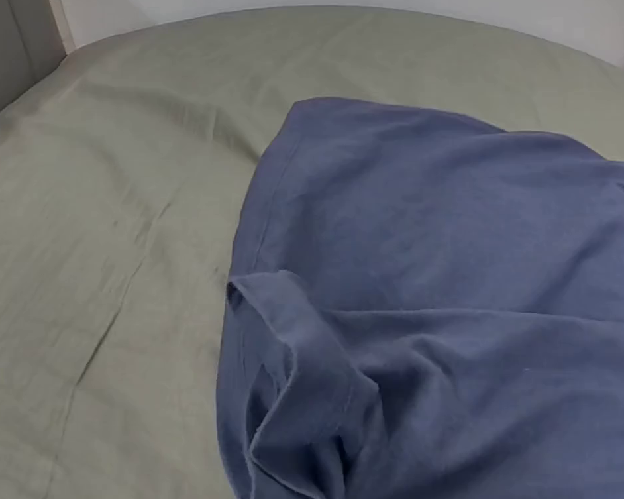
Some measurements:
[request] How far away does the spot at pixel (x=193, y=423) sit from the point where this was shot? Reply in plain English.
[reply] The distance from the camera to the spot at pixel (x=193, y=423) is 140 mm.
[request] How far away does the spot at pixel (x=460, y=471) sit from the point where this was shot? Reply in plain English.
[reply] The distance from the camera to the spot at pixel (x=460, y=471) is 112 mm.
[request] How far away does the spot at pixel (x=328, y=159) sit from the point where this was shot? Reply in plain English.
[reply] The distance from the camera to the spot at pixel (x=328, y=159) is 250 mm.
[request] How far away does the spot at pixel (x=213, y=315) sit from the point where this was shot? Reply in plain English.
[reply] The distance from the camera to the spot at pixel (x=213, y=315) is 177 mm.
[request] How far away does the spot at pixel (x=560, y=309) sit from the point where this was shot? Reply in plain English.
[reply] The distance from the camera to the spot at pixel (x=560, y=309) is 168 mm.
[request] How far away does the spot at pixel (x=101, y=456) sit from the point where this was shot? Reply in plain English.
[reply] The distance from the camera to the spot at pixel (x=101, y=456) is 129 mm.
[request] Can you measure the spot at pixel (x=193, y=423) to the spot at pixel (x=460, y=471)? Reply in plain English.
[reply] The actual distance between the spot at pixel (x=193, y=423) and the spot at pixel (x=460, y=471) is close to 109 mm.
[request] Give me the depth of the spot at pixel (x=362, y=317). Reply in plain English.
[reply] Measured from the camera, the spot at pixel (x=362, y=317) is 163 mm away.
